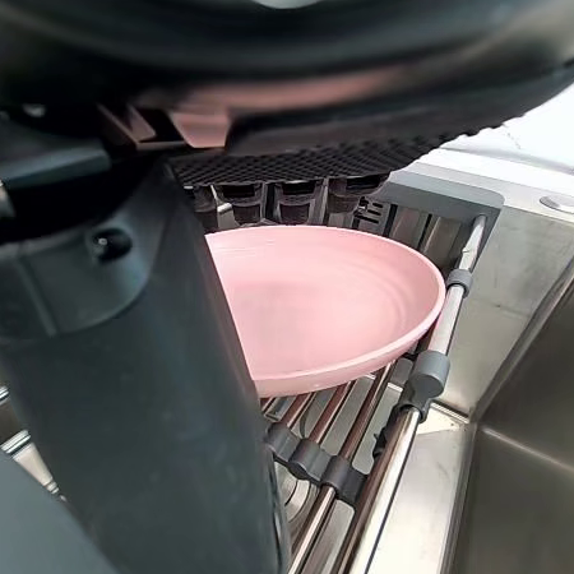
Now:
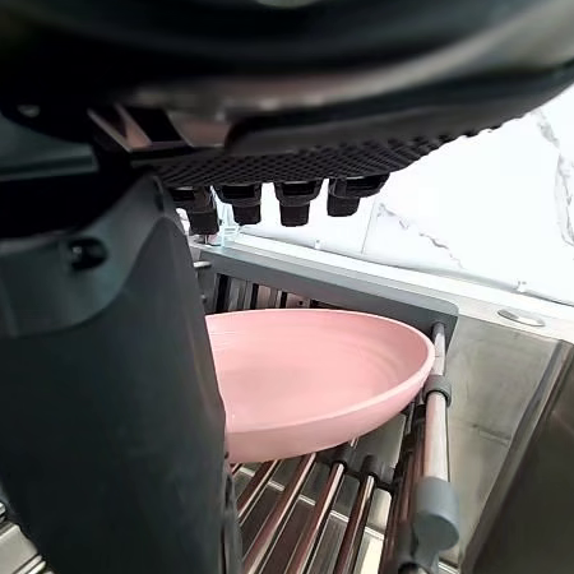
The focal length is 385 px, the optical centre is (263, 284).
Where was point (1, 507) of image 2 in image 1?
hidden
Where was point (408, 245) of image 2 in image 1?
hidden
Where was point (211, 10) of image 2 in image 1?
on the gripper
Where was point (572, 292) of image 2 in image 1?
out of view
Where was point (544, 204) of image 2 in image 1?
out of view
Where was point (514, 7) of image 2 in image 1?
on the gripper
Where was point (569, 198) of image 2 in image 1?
out of view
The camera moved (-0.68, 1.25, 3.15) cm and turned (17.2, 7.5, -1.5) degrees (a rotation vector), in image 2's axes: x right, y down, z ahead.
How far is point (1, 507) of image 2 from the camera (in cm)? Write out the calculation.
Same point in image 1: hidden, so can't triangulate
Depth by eye ≈ 17.9 cm
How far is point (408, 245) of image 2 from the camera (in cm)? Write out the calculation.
Same point in image 1: hidden, so can't triangulate
Depth by eye ≈ 43.5 cm
